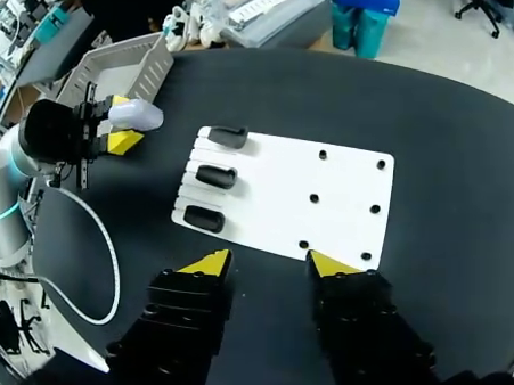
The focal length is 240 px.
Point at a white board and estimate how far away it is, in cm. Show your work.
Position in the image: (271, 212)
Edges: (273, 253), (292, 139)
Size in the image = sqrt((292 - 273)**2 + (253 - 139)**2) = 116 px
Physical size ~ 15.7 cm
Depth = focal length * physical size / size in the image = 240 * 15.7 / 116 = 32.5 cm
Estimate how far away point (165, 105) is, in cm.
43.2
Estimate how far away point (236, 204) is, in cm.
32.4
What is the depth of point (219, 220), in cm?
29.5
